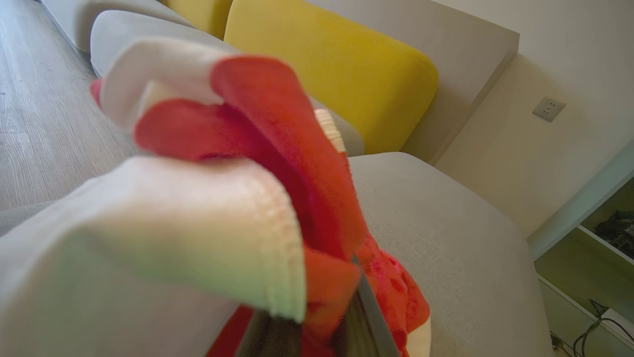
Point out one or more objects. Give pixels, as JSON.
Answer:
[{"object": "yellow back cushion", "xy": [337, 64]}, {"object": "seat", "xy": [445, 233]}]

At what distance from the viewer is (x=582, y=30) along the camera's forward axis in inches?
31.48

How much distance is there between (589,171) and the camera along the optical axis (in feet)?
2.829
